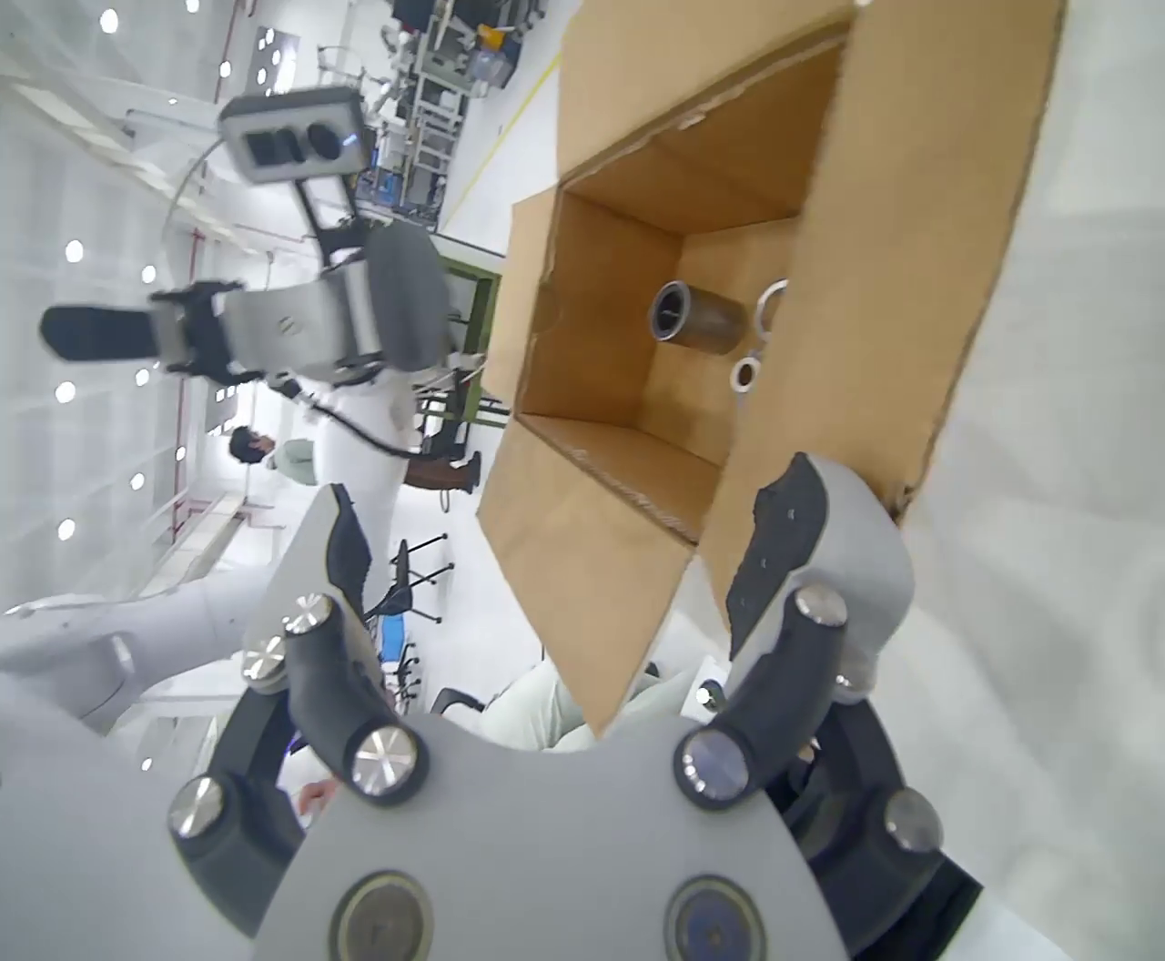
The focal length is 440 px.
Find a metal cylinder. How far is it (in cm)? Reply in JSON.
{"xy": [694, 318], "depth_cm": 36.3}
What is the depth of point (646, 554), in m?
0.241
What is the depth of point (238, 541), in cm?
577.8
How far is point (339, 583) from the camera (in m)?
0.093
